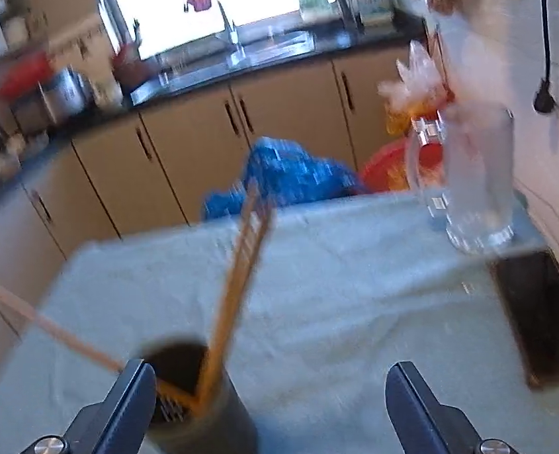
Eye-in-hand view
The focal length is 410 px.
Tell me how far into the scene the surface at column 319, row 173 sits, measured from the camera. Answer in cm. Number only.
79.8

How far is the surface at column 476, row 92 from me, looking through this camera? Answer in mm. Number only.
877

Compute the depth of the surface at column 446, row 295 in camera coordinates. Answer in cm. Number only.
38.2

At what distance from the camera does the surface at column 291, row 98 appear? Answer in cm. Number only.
137.8

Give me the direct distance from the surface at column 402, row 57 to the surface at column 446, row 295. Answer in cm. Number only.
112.0

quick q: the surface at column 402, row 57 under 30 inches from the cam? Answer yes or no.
No

